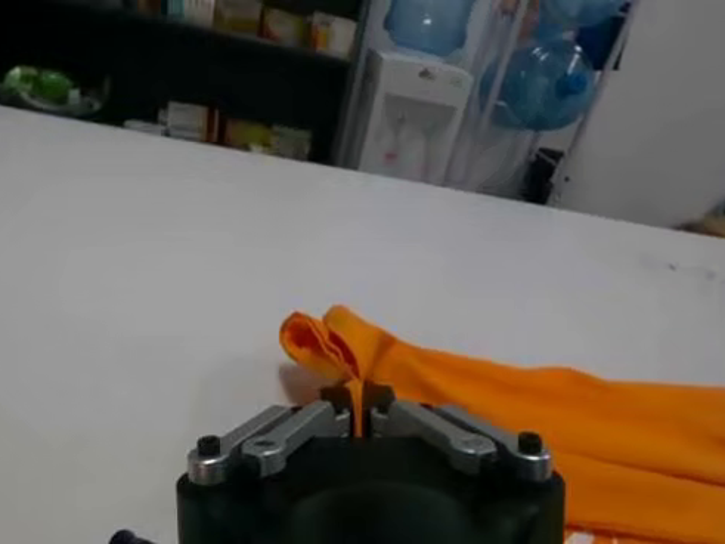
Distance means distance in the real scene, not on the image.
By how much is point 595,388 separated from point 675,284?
1.040 feet

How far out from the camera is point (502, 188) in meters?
2.12

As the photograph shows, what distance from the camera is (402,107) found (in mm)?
1534

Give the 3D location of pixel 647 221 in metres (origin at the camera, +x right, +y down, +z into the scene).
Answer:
(1.297, -0.232, 2.292)

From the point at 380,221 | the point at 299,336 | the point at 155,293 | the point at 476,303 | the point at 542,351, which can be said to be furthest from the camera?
the point at 380,221

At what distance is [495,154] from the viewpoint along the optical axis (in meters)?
2.05

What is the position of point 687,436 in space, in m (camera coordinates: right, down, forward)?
(0.190, 0.097, 0.295)

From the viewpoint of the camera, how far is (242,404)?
0.25m

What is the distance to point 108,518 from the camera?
7.28 inches

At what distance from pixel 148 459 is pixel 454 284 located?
286mm

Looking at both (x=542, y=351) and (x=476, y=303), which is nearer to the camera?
(x=542, y=351)

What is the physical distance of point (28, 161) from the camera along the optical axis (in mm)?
441

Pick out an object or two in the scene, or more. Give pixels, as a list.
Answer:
- orange fabric [349, 357]

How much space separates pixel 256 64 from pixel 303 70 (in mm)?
172

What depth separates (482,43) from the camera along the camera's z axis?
5.942ft

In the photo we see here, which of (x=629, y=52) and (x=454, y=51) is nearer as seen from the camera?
(x=454, y=51)

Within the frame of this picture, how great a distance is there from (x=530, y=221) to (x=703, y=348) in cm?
25.0

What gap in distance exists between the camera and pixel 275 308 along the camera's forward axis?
33.3 cm
